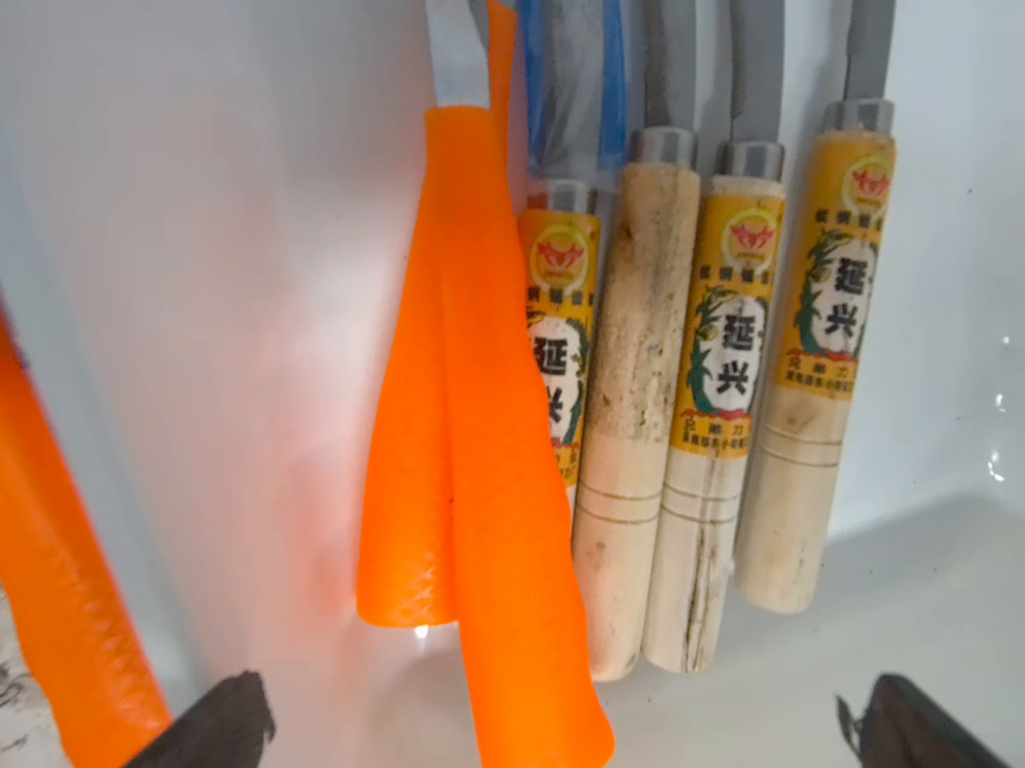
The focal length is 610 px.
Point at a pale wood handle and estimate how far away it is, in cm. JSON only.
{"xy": [633, 378], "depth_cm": 14.9}
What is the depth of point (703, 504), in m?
0.162
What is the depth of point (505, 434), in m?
0.127
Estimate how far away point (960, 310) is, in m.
0.188
